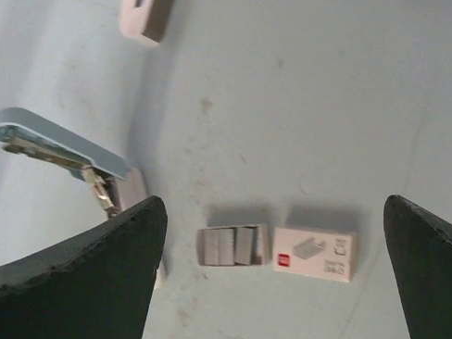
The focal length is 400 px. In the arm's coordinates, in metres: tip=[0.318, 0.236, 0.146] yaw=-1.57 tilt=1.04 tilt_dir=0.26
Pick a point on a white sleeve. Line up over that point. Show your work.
White sleeve: at (316, 254)
Going straight down, the gripper lands at: (357, 199)
Error right in the image: about -0.024 m
Error up in the image: about -0.036 m
Image right, in the arm's axes = (cos(yaw), sin(yaw)) = (cos(-1.57), sin(-1.57)) = (0.001, -1.000)
Image up, in the arm's axes = (-sin(yaw), cos(yaw)) = (1.000, 0.001)
Move = error right * image right + error up * image up = -0.024 * (0.001, -1.000) + (-0.036) * (1.000, 0.001) = (-0.036, 0.024) m
Goal = tip + move = (0.318, 0.236) + (-0.036, 0.024) = (0.282, 0.260) m
Length of the move = sqrt((-0.036)^2 + 0.024^2) = 0.043 m
Lined up before moving (within 0.02 m)? 0.043 >= 0.02, so no
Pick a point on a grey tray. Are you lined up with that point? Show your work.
Grey tray: at (231, 245)
Going straight down, the gripper lands at: (357, 199)
Error right in the image: about -0.091 m
Error up in the image: about -0.033 m
Image right, in the arm's axes = (cos(yaw), sin(yaw)) = (cos(-1.57), sin(-1.57)) = (0.001, -1.000)
Image up, in the arm's axes = (-sin(yaw), cos(yaw)) = (1.000, 0.001)
Move = error right * image right + error up * image up = -0.091 * (0.001, -1.000) + (-0.033) * (1.000, 0.001) = (-0.033, 0.091) m
Goal = tip + move = (0.318, 0.236) + (-0.033, 0.091) = (0.285, 0.327) m
Length of the move = sqrt((-0.033)^2 + 0.091^2) = 0.097 m
Lined up (within 0.02 m)? 0.097 >= 0.02, so no
